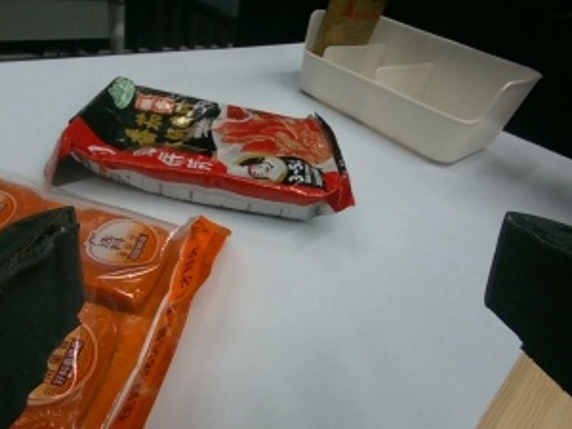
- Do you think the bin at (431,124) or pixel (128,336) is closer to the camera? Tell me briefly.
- It looks like pixel (128,336) is nearer.
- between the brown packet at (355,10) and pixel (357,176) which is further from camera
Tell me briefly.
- The brown packet at (355,10) is the farther one.
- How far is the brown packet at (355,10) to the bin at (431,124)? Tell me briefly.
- Around 6.4 in, point to point.
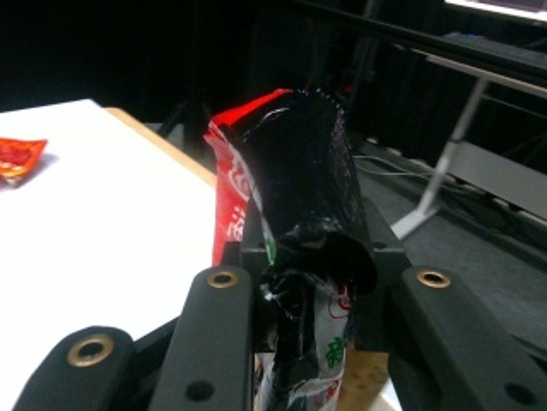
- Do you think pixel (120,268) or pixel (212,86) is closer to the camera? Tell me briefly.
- It looks like pixel (120,268) is nearer.
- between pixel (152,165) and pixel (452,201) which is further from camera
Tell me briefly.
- Pixel (452,201) is the farther one.
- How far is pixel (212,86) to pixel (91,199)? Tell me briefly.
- Around 51.0 in, point to point.
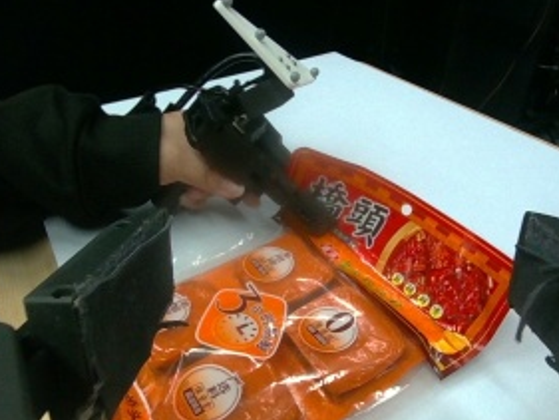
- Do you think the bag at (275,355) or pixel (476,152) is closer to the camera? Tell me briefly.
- It looks like the bag at (275,355) is nearer.
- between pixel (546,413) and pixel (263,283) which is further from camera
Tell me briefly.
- Pixel (263,283) is the farther one.
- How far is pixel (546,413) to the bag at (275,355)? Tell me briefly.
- Around 6.2 in, point to point.
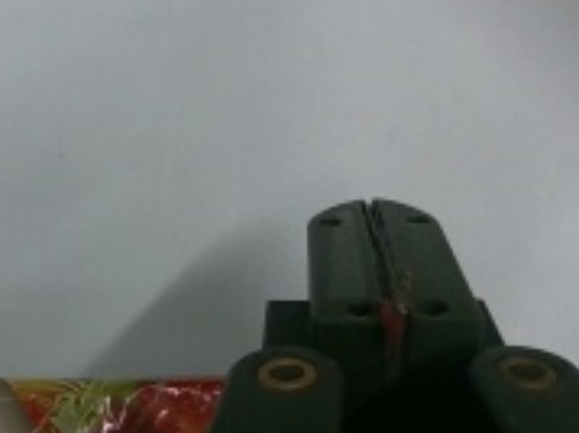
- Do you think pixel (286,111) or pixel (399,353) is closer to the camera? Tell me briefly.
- It looks like pixel (399,353) is nearer.
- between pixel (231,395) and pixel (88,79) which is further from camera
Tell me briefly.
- Pixel (88,79) is the farther one.
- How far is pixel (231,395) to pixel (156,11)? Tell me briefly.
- Around 4.0 in, point to point.
